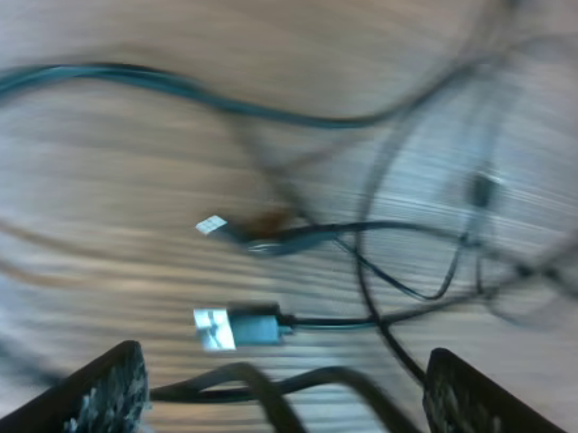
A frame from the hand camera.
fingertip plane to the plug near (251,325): 4.3 inches
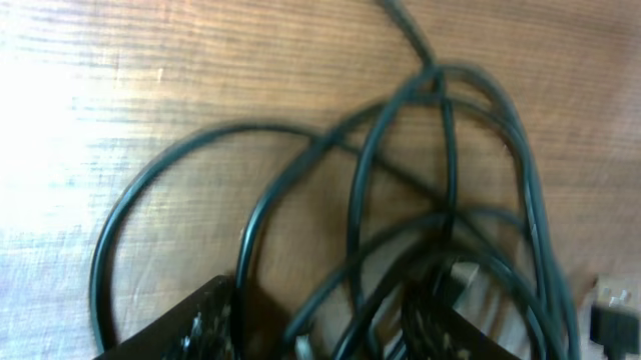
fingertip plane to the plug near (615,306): 1.5 inches
